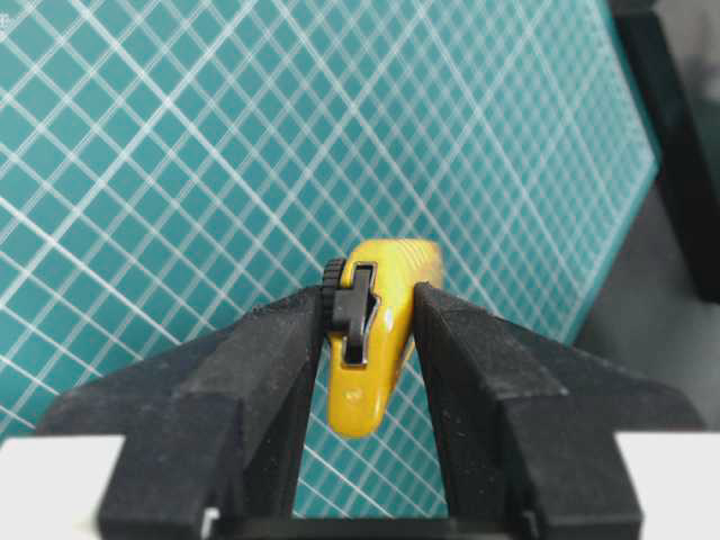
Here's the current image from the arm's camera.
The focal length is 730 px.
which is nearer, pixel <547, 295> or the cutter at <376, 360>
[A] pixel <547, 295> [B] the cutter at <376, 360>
[B]
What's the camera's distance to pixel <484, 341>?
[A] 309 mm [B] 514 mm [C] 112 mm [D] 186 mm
[C]
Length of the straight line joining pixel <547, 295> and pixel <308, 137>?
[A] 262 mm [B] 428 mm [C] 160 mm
[C]
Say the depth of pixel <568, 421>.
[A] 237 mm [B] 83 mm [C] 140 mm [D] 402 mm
[B]
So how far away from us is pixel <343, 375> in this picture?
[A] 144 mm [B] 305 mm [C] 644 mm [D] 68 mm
[A]
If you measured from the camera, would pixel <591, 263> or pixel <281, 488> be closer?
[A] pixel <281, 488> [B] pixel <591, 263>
[A]
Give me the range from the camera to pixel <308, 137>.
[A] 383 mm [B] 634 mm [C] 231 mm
[C]
